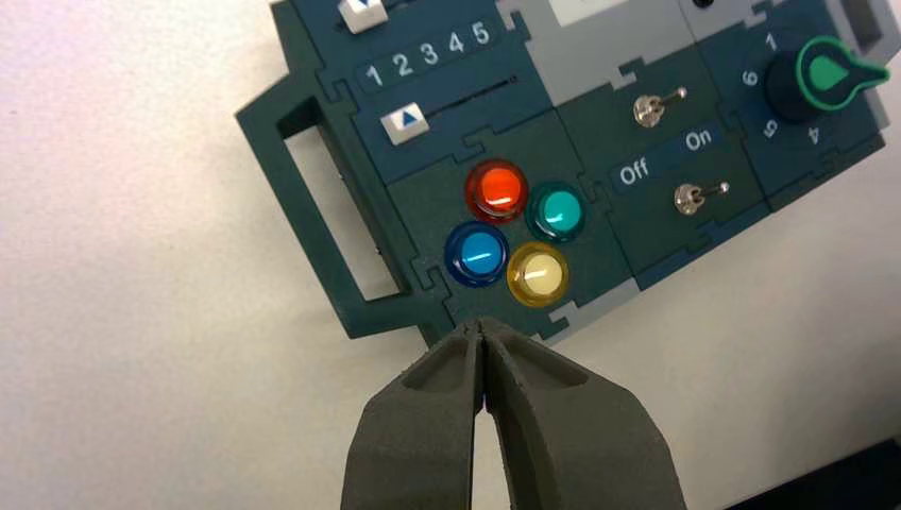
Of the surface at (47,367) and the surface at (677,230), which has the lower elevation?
the surface at (47,367)

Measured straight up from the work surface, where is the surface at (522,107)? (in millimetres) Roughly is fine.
87 millimeters

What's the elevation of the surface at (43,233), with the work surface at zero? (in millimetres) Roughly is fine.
0 millimeters

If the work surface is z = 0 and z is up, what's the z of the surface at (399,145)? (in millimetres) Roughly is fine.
88 millimeters

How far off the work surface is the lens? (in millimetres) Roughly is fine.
311 millimeters

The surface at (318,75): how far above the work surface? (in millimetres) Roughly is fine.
88 millimeters

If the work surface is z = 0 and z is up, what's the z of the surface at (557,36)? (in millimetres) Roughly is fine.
86 millimeters

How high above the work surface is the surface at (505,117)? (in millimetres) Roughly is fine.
87 millimeters

